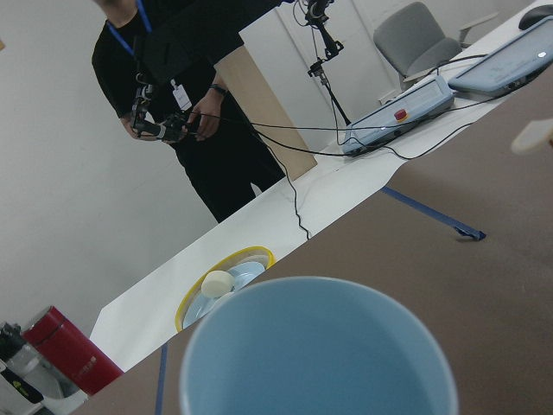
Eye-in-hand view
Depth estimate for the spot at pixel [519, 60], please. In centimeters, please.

88.8

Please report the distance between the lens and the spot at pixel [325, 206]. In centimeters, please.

93.0

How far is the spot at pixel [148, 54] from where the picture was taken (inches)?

40.7

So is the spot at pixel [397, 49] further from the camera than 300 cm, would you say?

no

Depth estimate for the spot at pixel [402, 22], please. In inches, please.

76.1

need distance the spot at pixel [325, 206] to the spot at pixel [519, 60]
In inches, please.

21.1

